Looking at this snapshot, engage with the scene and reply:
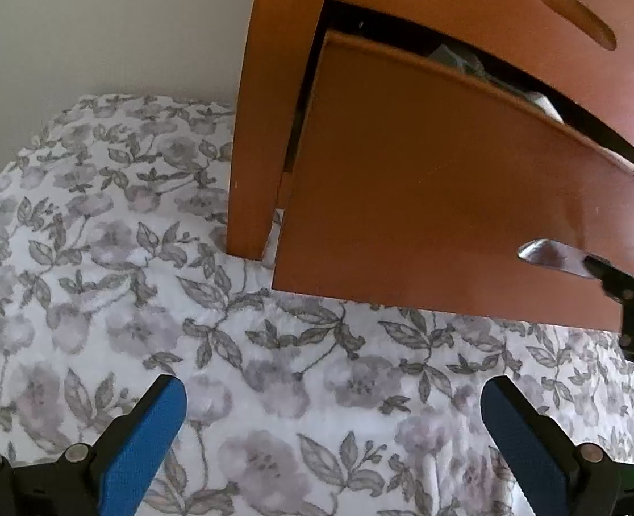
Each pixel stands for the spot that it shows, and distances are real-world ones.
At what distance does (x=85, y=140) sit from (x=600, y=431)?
0.881 metres

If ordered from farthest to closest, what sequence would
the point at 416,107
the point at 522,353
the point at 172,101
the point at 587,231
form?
the point at 172,101 → the point at 522,353 → the point at 587,231 → the point at 416,107

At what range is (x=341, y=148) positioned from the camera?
0.457 ft

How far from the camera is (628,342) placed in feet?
0.401

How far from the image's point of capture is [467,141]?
0.133m

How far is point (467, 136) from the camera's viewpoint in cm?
13.1

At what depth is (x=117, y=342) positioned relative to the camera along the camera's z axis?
27.7 cm

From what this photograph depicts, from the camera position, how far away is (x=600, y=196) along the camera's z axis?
0.145 metres

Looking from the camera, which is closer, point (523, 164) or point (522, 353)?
point (523, 164)

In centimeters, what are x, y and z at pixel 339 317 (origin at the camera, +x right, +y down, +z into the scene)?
(2.3, 6.0, 35.0)

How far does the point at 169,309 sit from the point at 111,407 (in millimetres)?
111

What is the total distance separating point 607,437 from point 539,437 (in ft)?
1.501

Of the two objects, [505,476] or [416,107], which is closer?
[416,107]

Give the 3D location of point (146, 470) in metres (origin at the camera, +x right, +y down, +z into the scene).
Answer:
(-0.048, 0.057, 0.074)

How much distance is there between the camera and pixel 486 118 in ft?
0.406

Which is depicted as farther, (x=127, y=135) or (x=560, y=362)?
(x=127, y=135)

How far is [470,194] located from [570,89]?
0.636 feet

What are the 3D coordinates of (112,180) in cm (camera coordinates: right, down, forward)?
(-27.7, -10.9, 40.8)

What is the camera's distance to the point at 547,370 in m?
0.360

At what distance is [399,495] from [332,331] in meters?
0.170

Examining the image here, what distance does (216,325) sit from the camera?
31.4cm

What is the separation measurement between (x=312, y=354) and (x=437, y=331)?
147 millimetres

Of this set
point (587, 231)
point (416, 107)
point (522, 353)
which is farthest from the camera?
point (522, 353)
